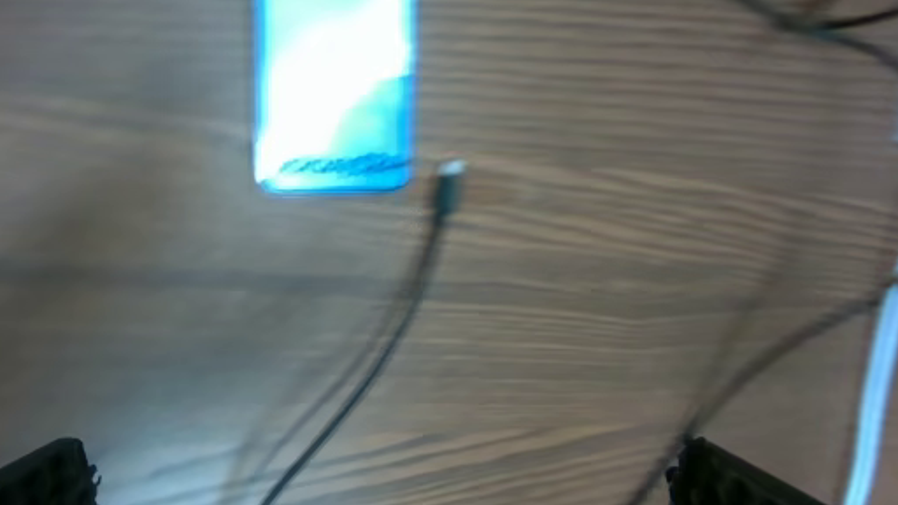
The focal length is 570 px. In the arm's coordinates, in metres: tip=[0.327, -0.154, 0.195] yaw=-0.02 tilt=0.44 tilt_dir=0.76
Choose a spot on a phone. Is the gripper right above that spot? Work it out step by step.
Phone: at (334, 18)
Going straight down, the gripper lands at: (236, 278)
Offset right in the picture ≈ 0.046 m
Offset up in the picture ≈ 0.126 m
Picture right, in the arm's axes = (cos(yaw), sin(yaw)) = (cos(-0.02), sin(-0.02)) = (1.000, -0.020)
Picture up, in the arm's axes = (-sin(yaw), cos(yaw)) = (0.020, 1.000)
Move = offset right * picture right + offset up * picture up = 0.046 * (1.000, -0.020) + 0.126 * (0.020, 1.000) = (0.049, 0.125) m
Target = tip + move = (0.327, -0.154) + (0.049, 0.125) = (0.376, -0.029) m
Length of the move = sqrt(0.049^2 + 0.125^2) = 0.134 m
Lined up (within 0.02 m)? 0.134 >= 0.02, so no
